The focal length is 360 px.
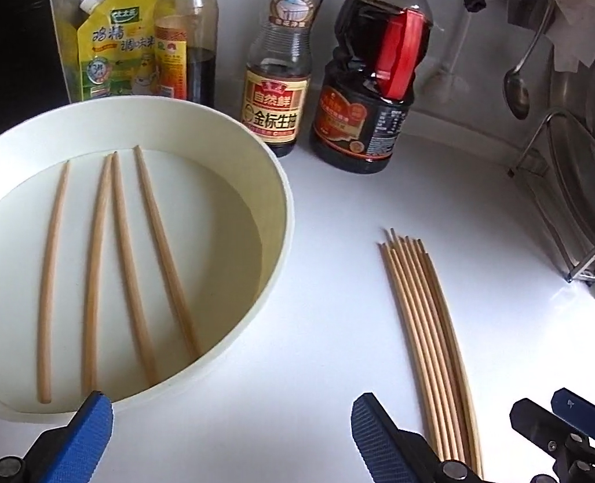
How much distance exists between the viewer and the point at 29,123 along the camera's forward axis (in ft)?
0.81

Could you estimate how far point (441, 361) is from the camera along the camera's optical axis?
0.26 m

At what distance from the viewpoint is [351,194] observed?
37.8 cm

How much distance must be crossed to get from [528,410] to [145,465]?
227mm

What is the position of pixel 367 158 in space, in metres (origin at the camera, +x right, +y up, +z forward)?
(0.079, 0.094, 0.388)

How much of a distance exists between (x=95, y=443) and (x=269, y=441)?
0.15m

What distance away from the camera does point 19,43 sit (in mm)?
264

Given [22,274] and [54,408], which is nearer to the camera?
[54,408]

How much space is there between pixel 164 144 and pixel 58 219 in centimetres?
12.4

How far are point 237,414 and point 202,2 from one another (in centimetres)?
35.6

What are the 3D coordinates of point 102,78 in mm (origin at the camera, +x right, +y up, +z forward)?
(-230, 218, 365)

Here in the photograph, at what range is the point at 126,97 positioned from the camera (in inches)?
11.26

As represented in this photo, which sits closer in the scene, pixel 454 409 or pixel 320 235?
pixel 454 409

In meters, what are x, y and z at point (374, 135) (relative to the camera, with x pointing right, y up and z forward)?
(0.085, 0.114, 0.365)

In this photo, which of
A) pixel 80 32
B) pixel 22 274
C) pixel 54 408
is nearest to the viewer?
pixel 54 408

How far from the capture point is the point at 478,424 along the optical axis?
0.780 ft

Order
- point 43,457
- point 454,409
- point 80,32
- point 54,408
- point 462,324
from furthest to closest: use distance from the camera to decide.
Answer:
1. point 80,32
2. point 462,324
3. point 454,409
4. point 54,408
5. point 43,457

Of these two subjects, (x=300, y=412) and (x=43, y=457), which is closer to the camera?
(x=43, y=457)

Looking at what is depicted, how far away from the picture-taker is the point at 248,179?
28.7 cm

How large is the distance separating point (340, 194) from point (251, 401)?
233mm

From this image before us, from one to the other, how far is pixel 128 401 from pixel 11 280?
0.17 metres

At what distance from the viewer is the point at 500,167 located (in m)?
0.54

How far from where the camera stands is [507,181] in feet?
1.68
